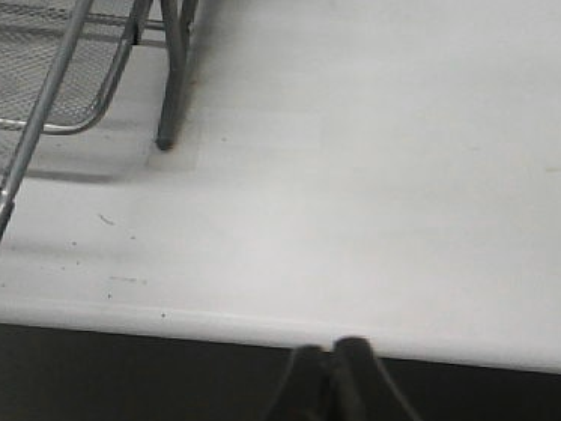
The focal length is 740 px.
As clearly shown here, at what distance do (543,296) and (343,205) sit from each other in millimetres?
125

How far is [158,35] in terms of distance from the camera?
1.686ft

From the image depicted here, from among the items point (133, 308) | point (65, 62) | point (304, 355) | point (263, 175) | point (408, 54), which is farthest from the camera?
point (408, 54)

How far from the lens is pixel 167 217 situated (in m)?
0.440

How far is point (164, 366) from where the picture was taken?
1.071 m

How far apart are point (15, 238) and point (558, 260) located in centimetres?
31.0

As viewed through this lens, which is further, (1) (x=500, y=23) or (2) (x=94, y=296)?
(1) (x=500, y=23)

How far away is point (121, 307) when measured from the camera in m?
0.410

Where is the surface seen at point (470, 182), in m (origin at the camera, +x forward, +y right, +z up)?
(0.447, 0.116, 0.017)

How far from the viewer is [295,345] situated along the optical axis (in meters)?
0.399

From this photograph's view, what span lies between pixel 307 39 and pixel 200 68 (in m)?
0.077

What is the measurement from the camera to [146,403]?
1.076 metres

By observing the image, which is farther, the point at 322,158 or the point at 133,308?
the point at 322,158

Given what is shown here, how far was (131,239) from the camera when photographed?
0.432 m

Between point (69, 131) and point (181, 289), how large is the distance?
107mm

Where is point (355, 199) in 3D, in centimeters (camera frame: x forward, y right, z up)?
(44.4, 4.5, 0.7)

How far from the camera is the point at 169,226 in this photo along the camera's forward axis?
43.6 centimetres

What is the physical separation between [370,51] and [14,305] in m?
0.278

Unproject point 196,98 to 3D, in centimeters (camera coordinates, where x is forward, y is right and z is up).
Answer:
(48.8, -5.5, 7.3)

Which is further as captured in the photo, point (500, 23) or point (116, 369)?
point (116, 369)

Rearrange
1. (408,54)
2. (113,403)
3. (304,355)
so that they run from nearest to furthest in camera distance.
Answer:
(304,355), (408,54), (113,403)

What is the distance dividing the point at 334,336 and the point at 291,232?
6.9 centimetres

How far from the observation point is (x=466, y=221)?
432mm
